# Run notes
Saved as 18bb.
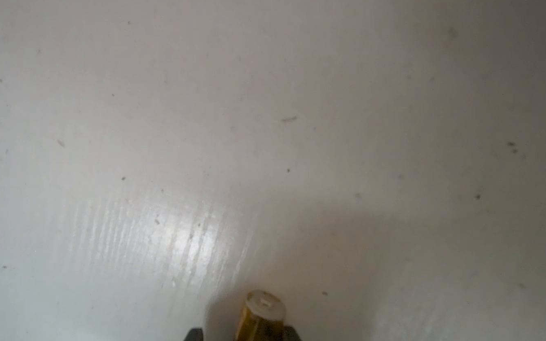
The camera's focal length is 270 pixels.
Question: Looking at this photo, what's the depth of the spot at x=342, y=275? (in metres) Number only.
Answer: 0.093

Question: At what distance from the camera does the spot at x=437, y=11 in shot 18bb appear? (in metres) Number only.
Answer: 0.088

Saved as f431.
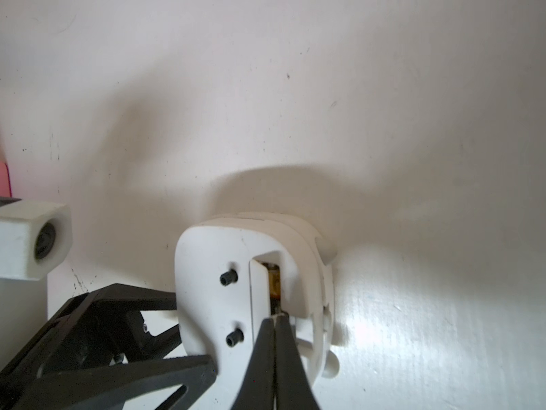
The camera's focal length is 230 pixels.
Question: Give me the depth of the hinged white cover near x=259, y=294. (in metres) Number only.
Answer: 0.107

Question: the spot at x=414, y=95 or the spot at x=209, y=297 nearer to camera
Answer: spot at x=414, y=95

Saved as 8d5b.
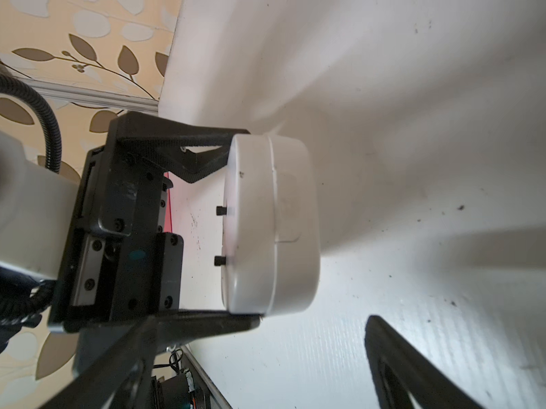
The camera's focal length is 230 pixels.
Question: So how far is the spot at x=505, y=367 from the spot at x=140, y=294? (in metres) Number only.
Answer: 0.181

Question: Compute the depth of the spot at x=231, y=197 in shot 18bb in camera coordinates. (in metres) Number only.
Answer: 0.092

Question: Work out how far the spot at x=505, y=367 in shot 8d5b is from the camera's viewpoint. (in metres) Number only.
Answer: 0.096

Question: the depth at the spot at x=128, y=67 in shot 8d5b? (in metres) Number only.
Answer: 0.715

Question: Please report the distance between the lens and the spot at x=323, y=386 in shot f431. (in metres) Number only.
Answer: 0.142

